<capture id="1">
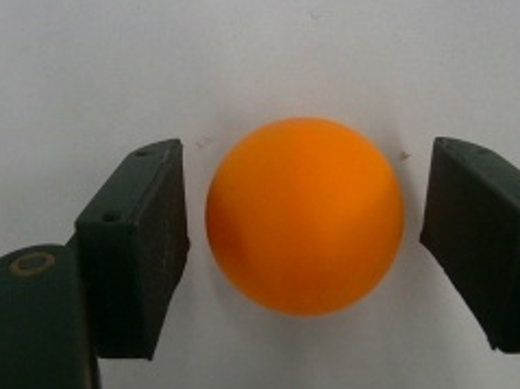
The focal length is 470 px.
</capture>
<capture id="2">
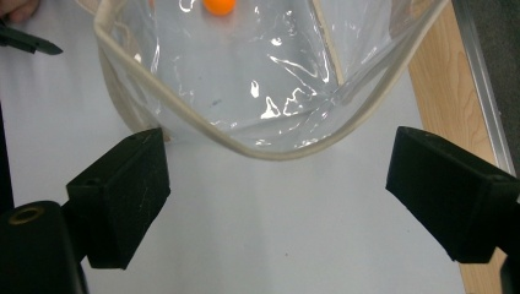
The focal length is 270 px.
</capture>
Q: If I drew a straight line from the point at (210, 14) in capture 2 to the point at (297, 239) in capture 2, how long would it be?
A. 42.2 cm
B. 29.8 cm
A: B.
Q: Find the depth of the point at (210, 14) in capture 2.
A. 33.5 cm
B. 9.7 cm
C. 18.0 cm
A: A.
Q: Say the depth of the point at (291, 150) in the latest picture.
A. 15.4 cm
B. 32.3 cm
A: B.
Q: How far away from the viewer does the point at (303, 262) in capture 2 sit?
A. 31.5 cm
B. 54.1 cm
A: A.
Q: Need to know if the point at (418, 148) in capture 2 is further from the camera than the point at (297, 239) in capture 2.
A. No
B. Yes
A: A.
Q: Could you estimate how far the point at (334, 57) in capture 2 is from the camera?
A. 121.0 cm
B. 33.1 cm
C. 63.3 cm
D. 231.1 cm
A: B.
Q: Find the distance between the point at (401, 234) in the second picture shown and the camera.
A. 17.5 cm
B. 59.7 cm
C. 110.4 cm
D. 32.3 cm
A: D.
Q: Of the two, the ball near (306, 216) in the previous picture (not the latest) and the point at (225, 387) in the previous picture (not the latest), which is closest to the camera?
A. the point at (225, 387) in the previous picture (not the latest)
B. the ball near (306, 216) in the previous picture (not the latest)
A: B.
